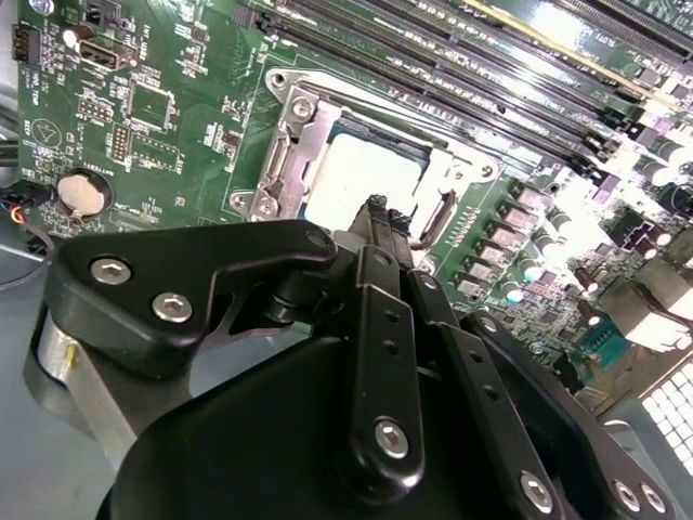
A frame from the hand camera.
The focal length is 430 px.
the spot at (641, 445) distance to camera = 7.8 inches
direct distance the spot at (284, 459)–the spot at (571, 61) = 6.6 inches
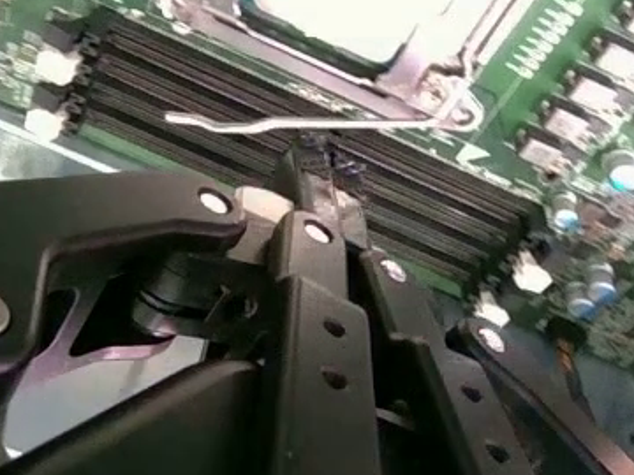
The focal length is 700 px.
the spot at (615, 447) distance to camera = 4.2 inches
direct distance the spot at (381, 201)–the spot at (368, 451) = 5.8 inches
